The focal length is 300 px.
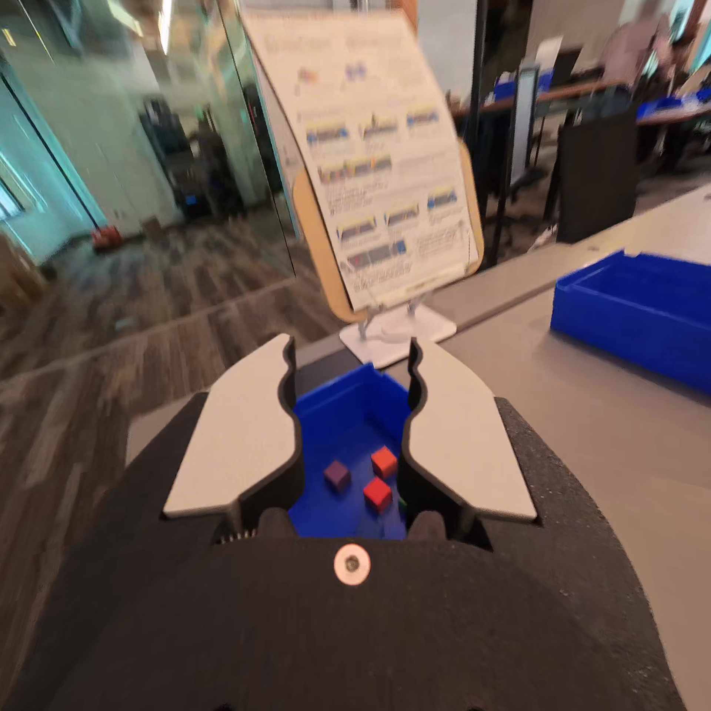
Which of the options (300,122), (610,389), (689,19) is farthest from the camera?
(689,19)

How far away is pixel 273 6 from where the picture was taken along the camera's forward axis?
2.871m

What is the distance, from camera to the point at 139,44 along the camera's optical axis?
4.238 meters

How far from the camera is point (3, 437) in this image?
5.628ft

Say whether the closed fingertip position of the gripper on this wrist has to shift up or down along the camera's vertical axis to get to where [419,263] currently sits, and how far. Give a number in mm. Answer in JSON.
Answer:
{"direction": "up", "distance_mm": 152}

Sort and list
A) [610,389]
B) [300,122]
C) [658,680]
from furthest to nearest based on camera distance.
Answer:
[610,389], [300,122], [658,680]

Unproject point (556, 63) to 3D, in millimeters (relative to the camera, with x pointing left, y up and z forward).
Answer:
(-1400, 2033, 2075)

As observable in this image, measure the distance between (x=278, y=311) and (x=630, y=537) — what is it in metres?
2.399

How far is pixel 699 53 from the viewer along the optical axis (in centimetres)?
380.6

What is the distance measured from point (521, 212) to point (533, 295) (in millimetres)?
3481

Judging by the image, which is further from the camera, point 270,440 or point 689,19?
point 689,19

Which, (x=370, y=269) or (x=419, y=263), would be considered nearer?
(x=370, y=269)

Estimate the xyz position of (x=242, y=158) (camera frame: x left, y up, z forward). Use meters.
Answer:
(1.809, 3.158, 4.786)

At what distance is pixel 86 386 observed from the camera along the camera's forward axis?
6.582 feet

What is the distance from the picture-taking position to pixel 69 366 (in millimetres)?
2270

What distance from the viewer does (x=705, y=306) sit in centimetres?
53.3

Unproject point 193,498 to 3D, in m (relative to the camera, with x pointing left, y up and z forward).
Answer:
(0.034, -0.030, 0.062)

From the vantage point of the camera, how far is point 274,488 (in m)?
0.068

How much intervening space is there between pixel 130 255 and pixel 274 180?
2.664 metres

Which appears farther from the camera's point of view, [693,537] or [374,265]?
[374,265]

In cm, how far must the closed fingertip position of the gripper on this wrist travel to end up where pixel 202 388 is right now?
189.1

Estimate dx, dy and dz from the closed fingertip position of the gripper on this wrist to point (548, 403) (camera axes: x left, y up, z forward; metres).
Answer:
(-0.298, -0.081, 0.314)

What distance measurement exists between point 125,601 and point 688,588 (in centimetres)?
44.2

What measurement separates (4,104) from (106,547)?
7774mm

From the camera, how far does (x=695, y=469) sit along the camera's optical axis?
1.156 ft

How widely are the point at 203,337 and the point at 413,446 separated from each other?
2533 mm

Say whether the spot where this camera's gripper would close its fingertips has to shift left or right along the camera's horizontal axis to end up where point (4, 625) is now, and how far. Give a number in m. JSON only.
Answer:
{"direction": "left", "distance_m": 1.128}
